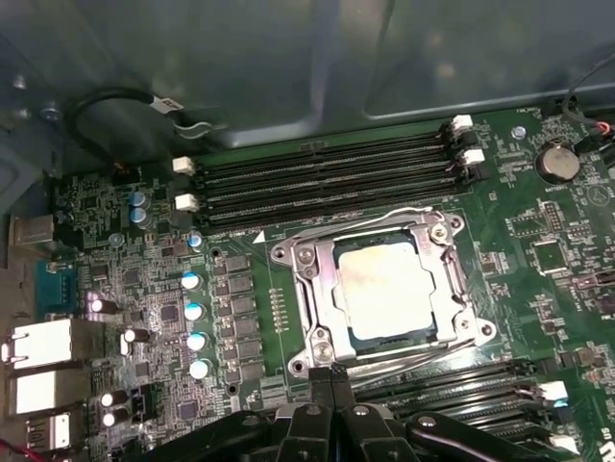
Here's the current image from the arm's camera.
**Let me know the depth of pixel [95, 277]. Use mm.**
190

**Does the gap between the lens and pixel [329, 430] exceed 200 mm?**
no

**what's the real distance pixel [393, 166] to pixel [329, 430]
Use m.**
0.146

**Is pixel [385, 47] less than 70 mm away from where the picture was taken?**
no

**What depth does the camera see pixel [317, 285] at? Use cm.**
18.7

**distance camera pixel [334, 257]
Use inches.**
7.5

